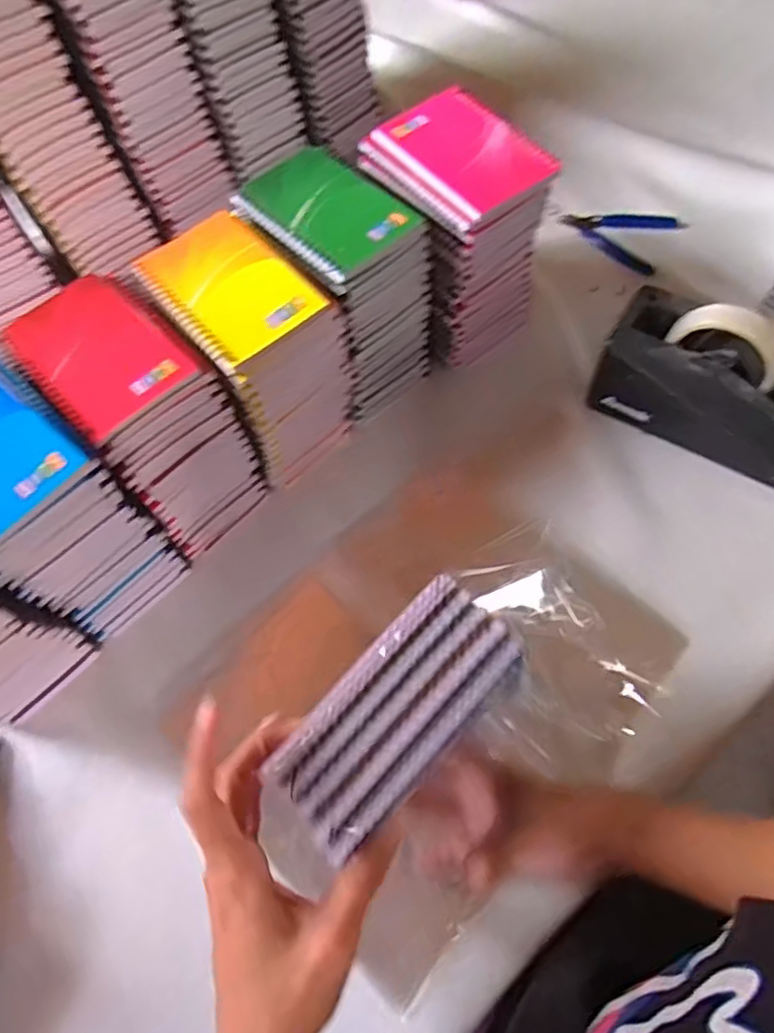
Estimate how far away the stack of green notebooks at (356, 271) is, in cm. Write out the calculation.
Edge pixels: (295, 154), (420, 377)
True span across the line of sight ≈ 22.2 cm
Span in the image = √((420 − 295)² + (377 − 154)²) = 256 px
Focal length ≈ 640 px
Distance from the camera = focal length × true span / span in the image = 640 × 22.2 / 256 = 55.5 cm
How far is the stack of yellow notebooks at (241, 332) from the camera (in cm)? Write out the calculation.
Edge pixels: (193, 226), (334, 446)
True span across the line of sight ≈ 21.7 cm
Span in the image = √((334 − 193)² + (446 − 226)²) = 261 px
Distance from the camera = focal length × true span / span in the image = 640 × 21.7 / 261 = 53.2 cm
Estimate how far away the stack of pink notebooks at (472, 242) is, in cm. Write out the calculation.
Edge pixels: (428, 97), (515, 330)
True span across the line of sight ≈ 22.3 cm
Span in the image = √((515 − 428)² + (330 − 97)²) = 249 px
Distance from the camera = focal length × true span / span in the image = 640 × 22.3 / 249 = 57.3 cm
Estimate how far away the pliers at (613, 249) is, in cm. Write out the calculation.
Edge pixels: (560, 216), (653, 275)
True span across the line of sight ≈ 12.2 cm
Span in the image = √((653 − 560)² + (275 − 216)²) = 110 px
Distance from the camera = focal length × true span / span in the image = 640 × 12.2 / 110 = 71.0 cm
